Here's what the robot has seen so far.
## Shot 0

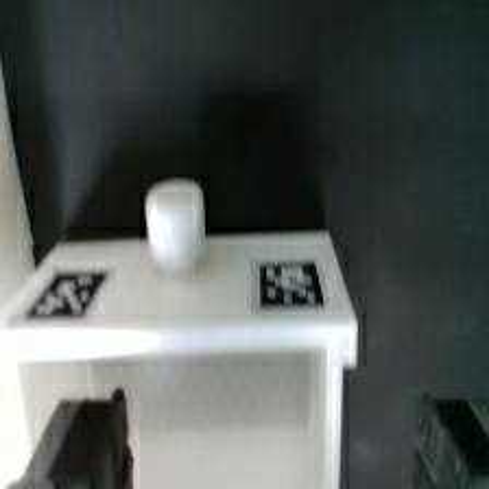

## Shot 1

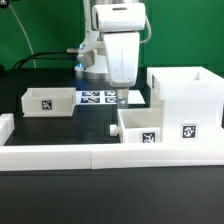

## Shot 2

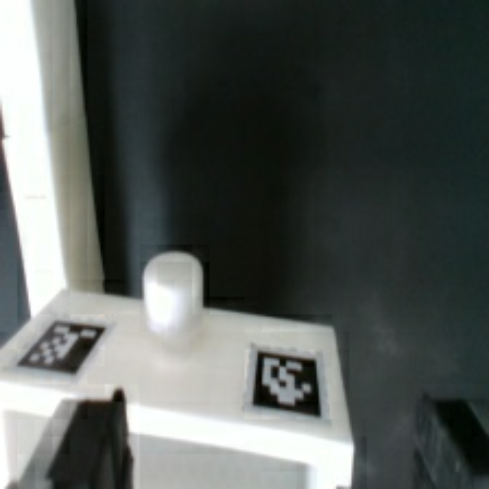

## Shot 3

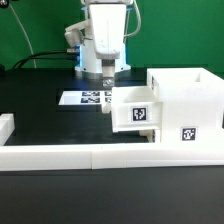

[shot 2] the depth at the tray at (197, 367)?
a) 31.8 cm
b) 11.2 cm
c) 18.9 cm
b

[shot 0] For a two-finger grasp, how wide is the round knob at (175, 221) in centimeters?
1.9 cm

